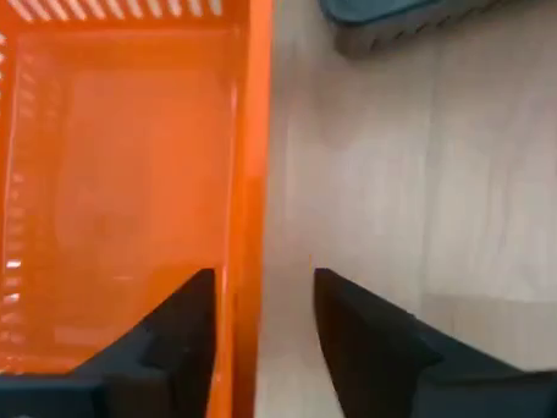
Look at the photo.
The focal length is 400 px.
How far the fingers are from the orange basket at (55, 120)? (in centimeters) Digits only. 10.0
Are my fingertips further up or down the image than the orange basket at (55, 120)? down
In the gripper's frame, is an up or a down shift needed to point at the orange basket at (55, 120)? up
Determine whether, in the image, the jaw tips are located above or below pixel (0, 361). above
